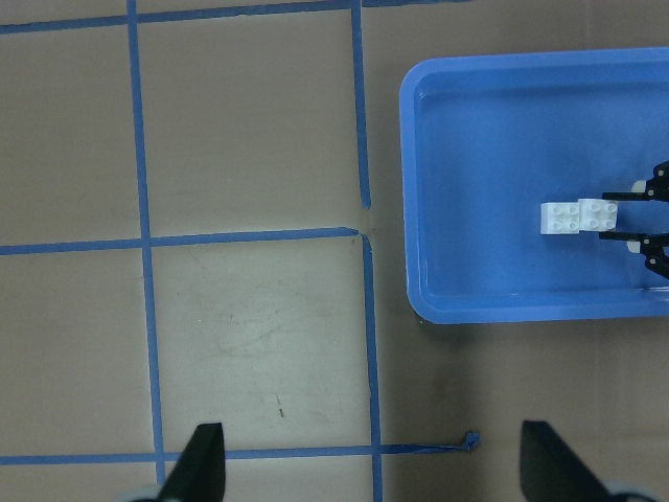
How much further along its pointing direction must the tool tip go to reach the level of the white block near (x=558, y=214), in cm? -> Around 34.4 cm
If you want to line up with the white block near (x=558, y=214), is it a left or a right move? -> Right
vertical gripper-frame offset to the white block near (x=558, y=214), in cm? -> Up: 5.8 cm
